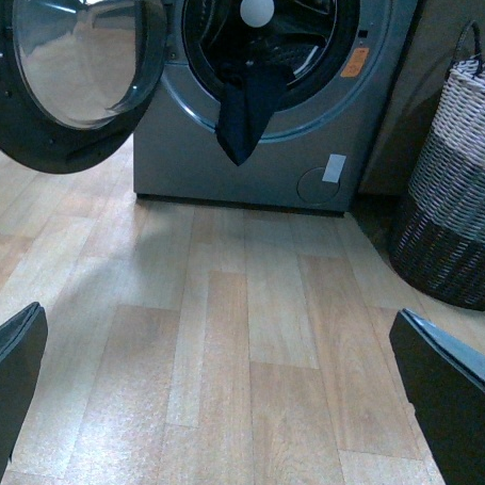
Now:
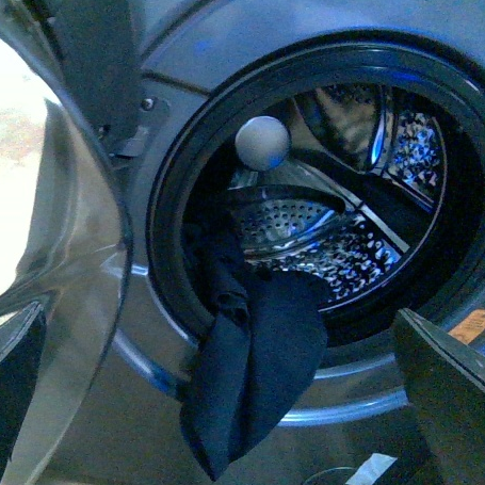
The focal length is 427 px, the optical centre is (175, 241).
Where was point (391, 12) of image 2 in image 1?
out of view
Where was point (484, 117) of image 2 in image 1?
out of view
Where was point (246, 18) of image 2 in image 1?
out of view
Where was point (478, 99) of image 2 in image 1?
out of view
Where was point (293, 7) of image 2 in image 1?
out of view
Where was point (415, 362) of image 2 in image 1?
on the gripper
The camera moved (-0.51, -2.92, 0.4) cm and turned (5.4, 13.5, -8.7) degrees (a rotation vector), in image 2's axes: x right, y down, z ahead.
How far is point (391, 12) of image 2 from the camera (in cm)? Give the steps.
In image 1: out of view, so can't triangulate
Depth ≈ 31.7 cm
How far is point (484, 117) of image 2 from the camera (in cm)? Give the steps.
In image 1: out of view, so can't triangulate
Depth ≈ 36.9 cm
